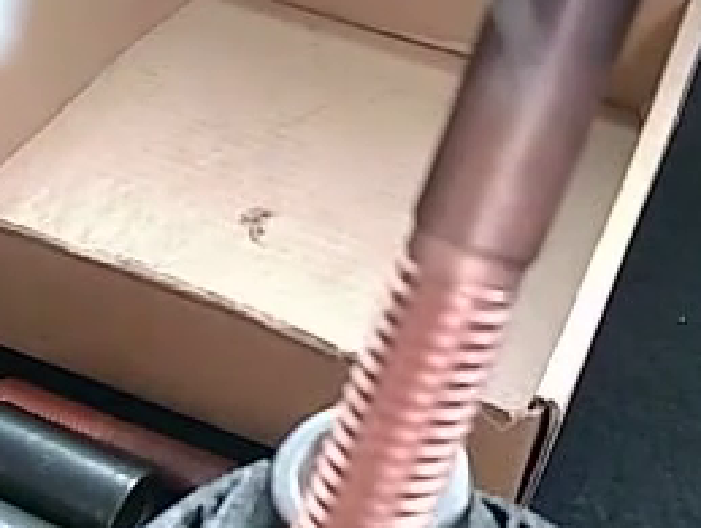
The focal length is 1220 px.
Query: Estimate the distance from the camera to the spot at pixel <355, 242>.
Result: The image puts the spot at pixel <355, 242> at a depth of 29.6 cm.
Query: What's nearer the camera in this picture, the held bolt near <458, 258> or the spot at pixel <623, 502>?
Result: Between the held bolt near <458, 258> and the spot at pixel <623, 502>, the lens is nearest to the held bolt near <458, 258>.
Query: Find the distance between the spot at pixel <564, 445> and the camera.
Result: The z-distance from the camera to the spot at pixel <564, 445> is 25.7 cm.
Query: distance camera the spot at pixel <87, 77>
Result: From the lens, the spot at pixel <87, 77> is about 33.3 cm away.
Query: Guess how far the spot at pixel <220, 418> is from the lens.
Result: The spot at pixel <220, 418> appears at a camera distance of 24.8 cm.
